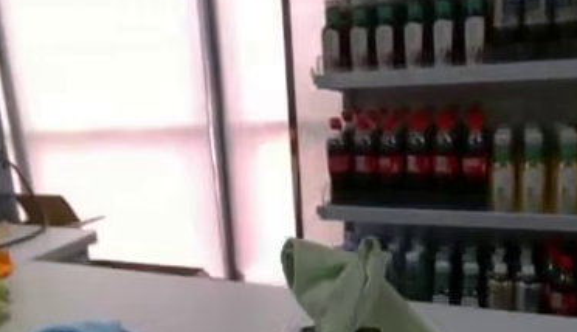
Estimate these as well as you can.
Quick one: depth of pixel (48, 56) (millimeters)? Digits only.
2546
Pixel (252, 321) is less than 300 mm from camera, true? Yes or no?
no
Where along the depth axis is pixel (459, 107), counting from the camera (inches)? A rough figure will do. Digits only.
58
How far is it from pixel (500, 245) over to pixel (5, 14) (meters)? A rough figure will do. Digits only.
2.50
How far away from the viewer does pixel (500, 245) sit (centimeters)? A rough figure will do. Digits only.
140
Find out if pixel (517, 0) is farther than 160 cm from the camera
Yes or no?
no
